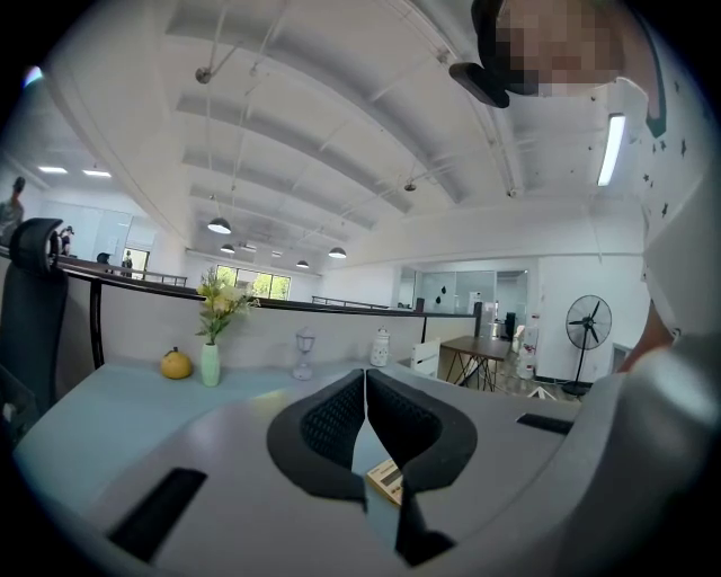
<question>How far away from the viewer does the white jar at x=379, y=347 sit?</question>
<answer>0.782 metres.</answer>
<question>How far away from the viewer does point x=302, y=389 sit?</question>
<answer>0.477 metres.</answer>
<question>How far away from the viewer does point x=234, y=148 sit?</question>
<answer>2.226 metres.</answer>
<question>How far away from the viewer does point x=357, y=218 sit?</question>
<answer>4.930 metres.</answer>
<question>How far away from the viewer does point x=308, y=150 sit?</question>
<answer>2.510 metres.</answer>
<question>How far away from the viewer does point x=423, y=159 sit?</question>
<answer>2.443 metres.</answer>
